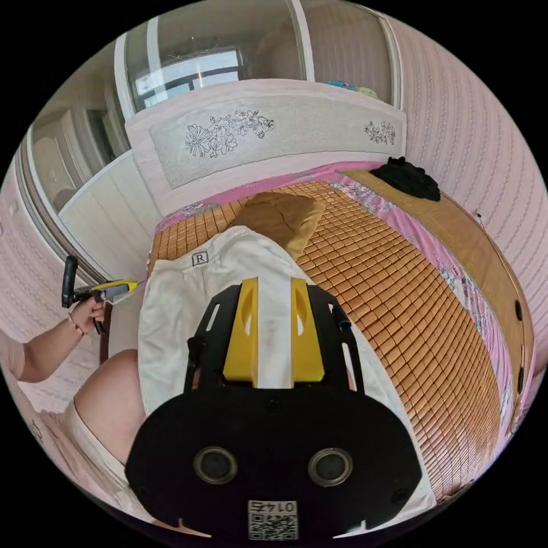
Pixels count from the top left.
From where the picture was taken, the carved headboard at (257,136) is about five hundred eighty-one millimetres away.
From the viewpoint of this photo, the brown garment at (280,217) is four hundred sixty-seven millimetres away.
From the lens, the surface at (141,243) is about eight hundred seventy-five millimetres away.
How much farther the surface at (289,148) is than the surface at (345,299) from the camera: three hundred thirty-four millimetres.
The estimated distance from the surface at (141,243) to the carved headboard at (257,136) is nine hundred ninety-three millimetres.
